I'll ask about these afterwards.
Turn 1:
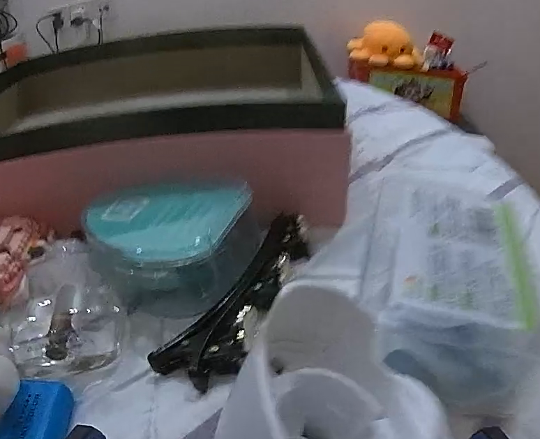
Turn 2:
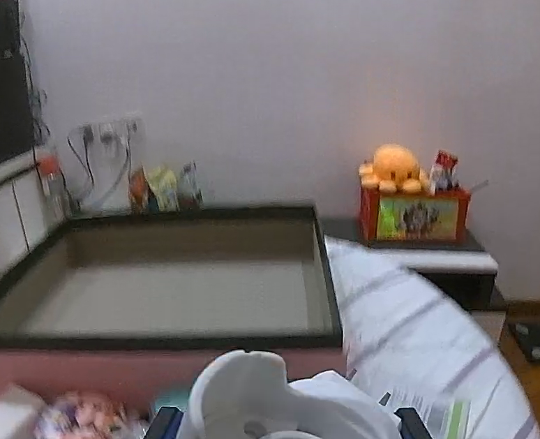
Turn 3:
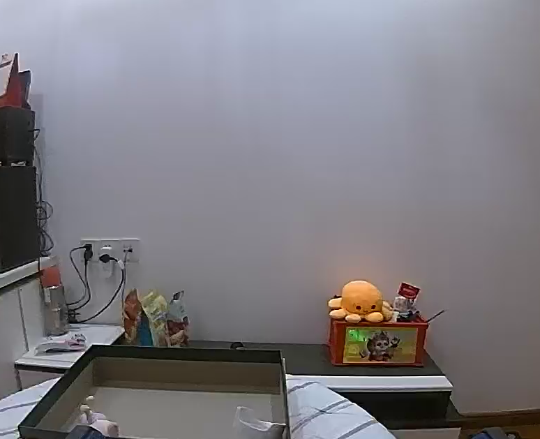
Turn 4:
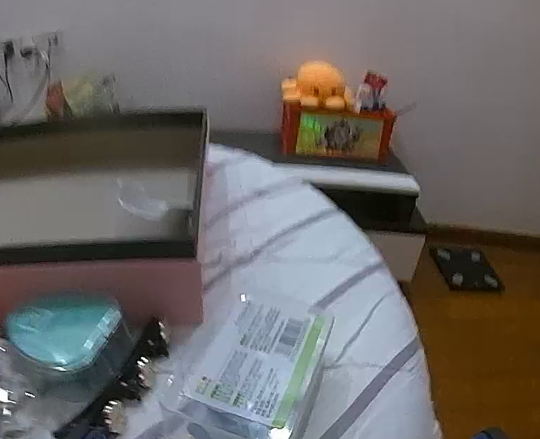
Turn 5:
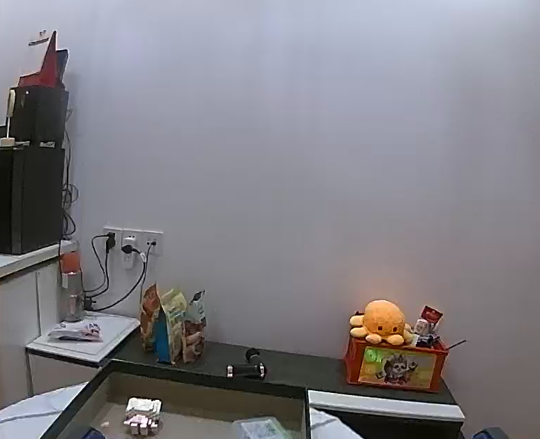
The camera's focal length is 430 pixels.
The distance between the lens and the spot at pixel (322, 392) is 1.25 meters.
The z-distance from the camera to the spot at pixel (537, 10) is 1.38 meters.
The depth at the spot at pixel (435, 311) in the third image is 1.56 meters.
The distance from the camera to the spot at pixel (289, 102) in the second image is 1.37 meters.
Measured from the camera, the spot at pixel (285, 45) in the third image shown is 1.52 meters away.
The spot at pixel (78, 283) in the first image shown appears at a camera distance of 0.15 meters.
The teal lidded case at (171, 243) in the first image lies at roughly 0.14 meters from the camera.
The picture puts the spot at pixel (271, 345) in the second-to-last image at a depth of 0.19 meters.
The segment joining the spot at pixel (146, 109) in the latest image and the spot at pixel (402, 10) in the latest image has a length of 1.02 meters.
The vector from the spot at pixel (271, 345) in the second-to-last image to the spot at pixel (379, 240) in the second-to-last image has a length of 1.09 meters.
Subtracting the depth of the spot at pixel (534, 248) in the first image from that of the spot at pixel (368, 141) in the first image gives 0.09 meters.
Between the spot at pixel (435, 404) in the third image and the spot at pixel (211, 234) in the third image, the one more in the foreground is the spot at pixel (435, 404) in the third image.
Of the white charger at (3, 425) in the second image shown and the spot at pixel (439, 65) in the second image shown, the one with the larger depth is the spot at pixel (439, 65) in the second image shown.
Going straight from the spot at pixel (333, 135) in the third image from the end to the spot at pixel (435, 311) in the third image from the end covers 0.77 meters.
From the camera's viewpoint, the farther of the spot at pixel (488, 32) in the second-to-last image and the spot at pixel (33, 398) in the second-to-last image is the spot at pixel (488, 32) in the second-to-last image.
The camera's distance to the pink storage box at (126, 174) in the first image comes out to 0.18 meters.
